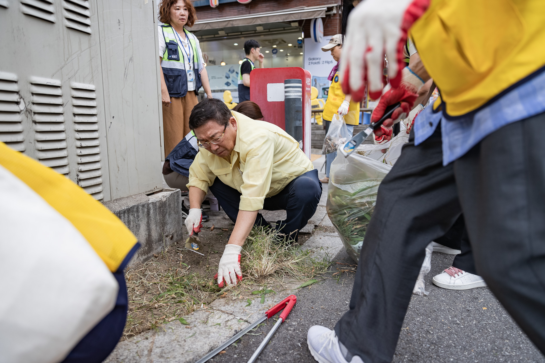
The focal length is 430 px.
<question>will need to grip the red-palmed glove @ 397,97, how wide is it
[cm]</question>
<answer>10.0 cm.</answer>
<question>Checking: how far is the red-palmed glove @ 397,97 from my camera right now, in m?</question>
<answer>1.285 m.</answer>
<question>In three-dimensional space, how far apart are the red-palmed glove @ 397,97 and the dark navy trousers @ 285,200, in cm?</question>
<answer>107.3 cm.</answer>
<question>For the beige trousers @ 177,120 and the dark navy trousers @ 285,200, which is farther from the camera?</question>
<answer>The beige trousers.</answer>
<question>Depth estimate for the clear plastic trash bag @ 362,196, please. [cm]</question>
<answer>179.3 cm.</answer>
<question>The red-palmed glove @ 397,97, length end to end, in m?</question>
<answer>0.225 m.</answer>
